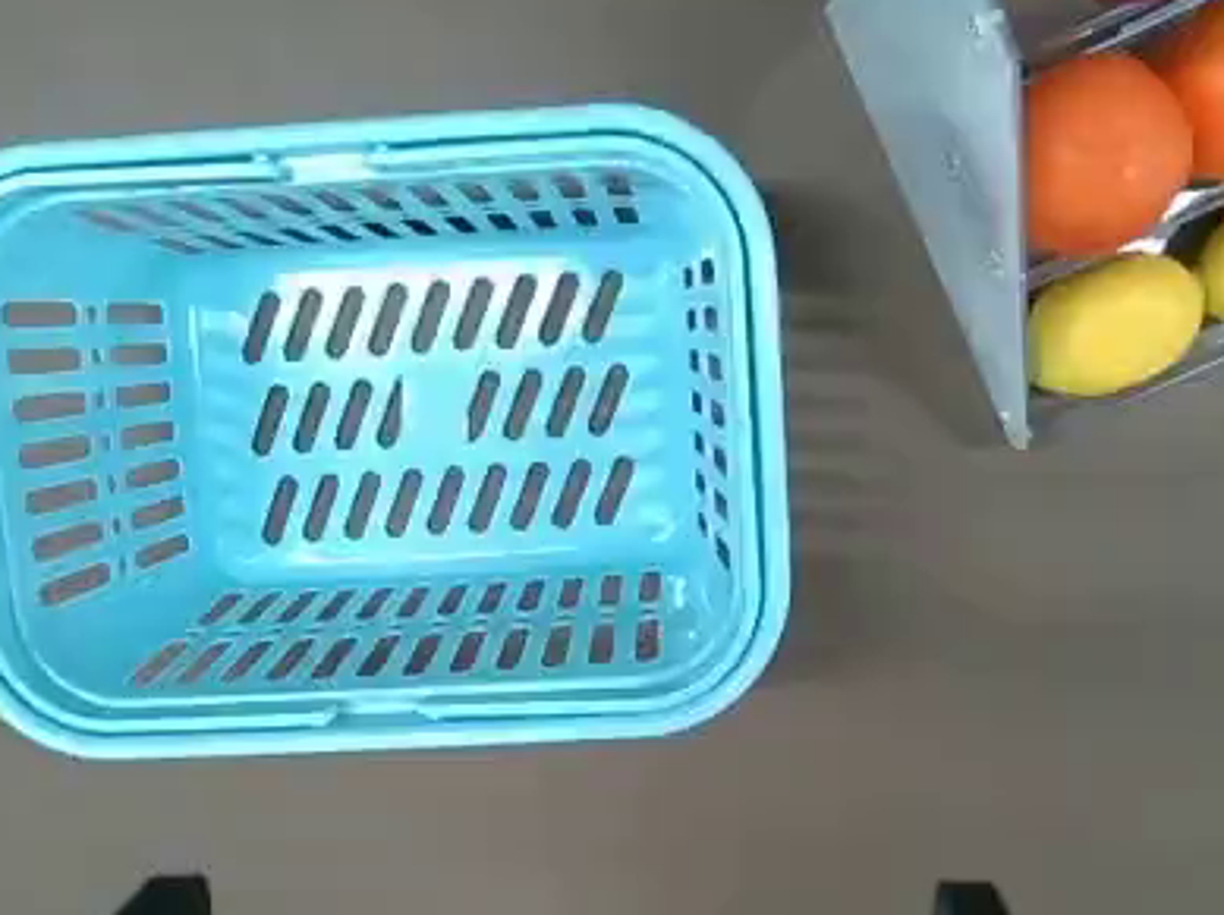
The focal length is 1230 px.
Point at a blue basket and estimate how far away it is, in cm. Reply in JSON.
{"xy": [341, 438], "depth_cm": 63.1}
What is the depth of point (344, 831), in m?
0.662
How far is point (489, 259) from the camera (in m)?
0.614
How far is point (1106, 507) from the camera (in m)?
0.628
